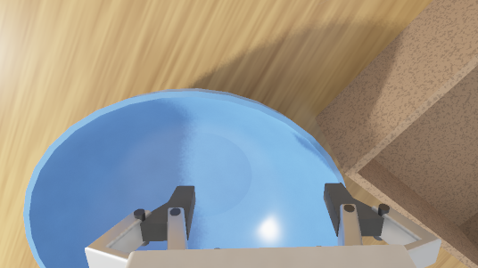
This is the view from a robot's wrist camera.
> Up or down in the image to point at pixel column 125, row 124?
up
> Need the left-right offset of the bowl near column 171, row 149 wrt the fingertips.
left 0.059 metres
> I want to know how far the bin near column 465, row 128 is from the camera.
around 0.249 metres
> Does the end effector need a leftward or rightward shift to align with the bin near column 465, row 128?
right
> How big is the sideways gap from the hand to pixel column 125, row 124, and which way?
left 0.080 metres
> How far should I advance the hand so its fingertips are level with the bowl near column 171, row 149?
around 0.074 metres
